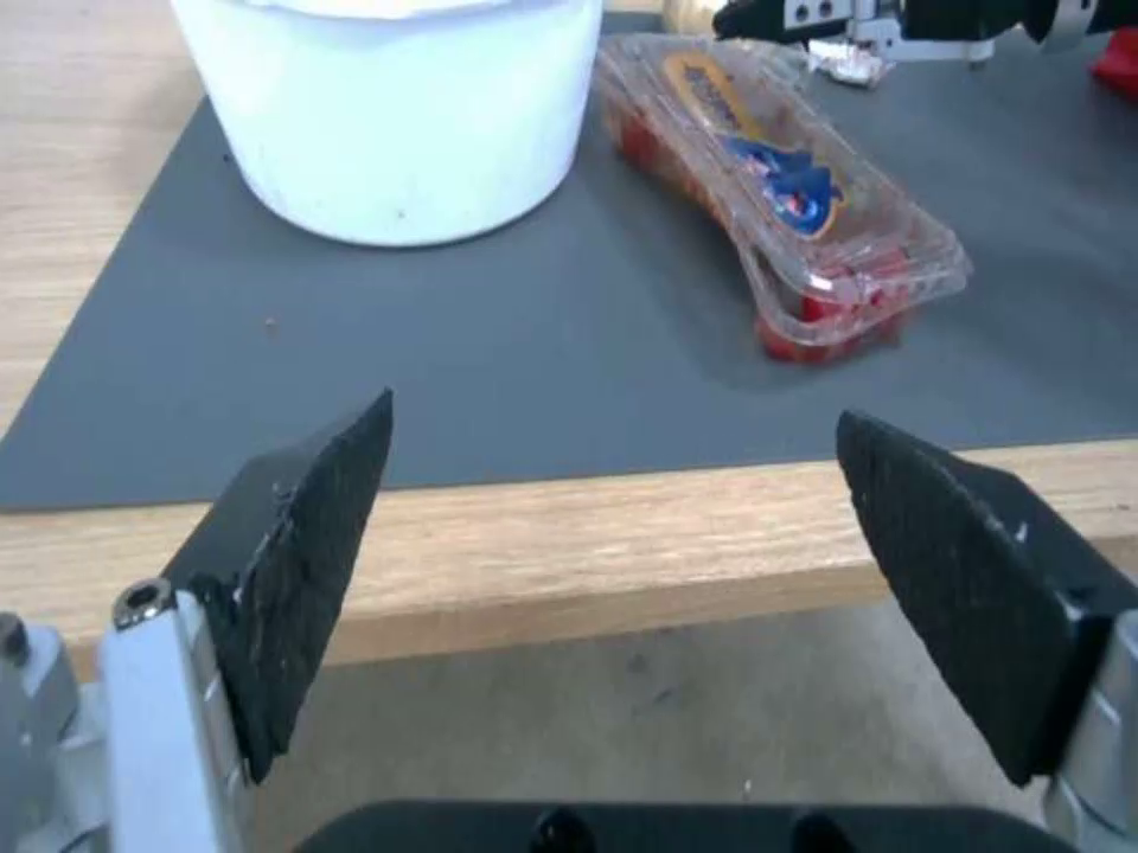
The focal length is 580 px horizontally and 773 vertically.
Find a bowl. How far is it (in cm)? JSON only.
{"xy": [403, 117], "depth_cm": 22.6}
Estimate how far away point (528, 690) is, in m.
0.91
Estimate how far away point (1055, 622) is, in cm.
7.4
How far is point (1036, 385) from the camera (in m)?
0.25
